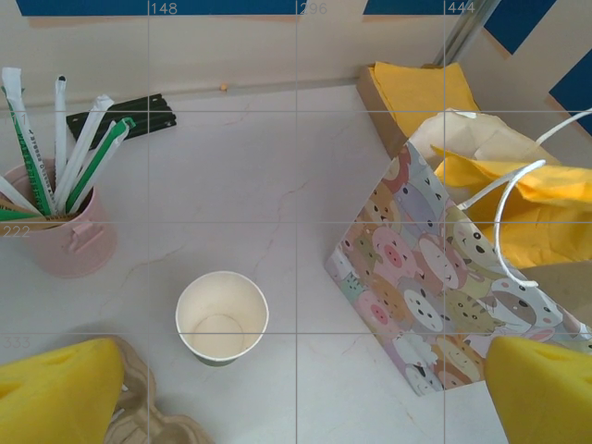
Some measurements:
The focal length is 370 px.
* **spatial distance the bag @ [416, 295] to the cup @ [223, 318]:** 233 mm.
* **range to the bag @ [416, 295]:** 367 mm.
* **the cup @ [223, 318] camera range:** 450 mm.
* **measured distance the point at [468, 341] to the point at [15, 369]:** 351 mm.
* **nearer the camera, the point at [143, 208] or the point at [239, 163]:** The point at [143, 208].
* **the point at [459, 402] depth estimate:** 466 mm.
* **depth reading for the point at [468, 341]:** 337 mm.
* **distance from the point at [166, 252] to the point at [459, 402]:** 431 mm.
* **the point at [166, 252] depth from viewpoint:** 486 mm.
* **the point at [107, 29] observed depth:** 531 mm.
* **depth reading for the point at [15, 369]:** 75 mm.
